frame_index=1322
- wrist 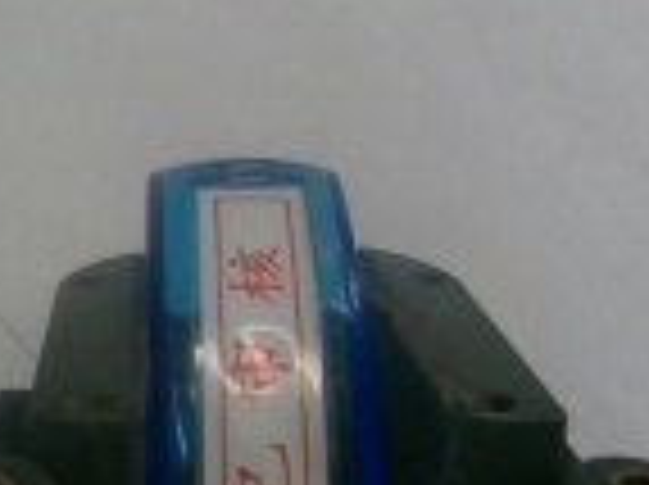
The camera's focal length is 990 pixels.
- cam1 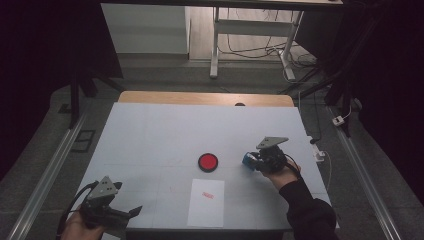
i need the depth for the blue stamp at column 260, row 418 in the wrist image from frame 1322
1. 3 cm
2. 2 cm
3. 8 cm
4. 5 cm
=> 3
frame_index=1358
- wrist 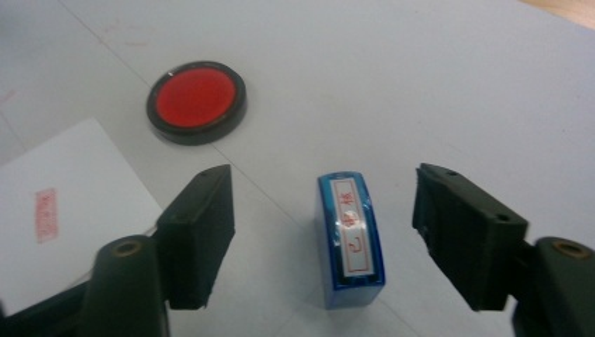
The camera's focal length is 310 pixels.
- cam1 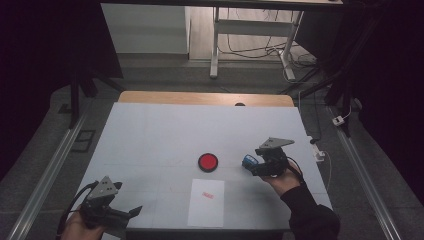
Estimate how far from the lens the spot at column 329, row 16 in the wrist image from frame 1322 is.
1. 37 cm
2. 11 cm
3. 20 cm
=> 3
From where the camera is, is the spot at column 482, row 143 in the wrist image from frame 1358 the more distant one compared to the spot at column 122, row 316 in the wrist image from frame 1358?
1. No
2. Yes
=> 2
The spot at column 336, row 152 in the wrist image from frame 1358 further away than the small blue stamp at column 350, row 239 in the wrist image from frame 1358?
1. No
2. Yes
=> 2
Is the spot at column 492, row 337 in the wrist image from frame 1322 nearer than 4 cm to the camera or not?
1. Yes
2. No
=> 2
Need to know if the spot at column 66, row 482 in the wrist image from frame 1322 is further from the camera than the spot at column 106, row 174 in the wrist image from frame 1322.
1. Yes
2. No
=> 2
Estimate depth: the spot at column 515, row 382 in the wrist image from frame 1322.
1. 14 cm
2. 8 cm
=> 2
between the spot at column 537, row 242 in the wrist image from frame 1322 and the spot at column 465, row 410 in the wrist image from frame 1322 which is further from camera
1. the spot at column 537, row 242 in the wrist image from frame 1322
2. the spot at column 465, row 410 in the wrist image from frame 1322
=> 1
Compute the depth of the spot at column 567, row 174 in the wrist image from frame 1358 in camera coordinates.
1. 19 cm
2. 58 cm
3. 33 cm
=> 1
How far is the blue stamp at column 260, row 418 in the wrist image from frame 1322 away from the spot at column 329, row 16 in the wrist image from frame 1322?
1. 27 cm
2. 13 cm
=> 2
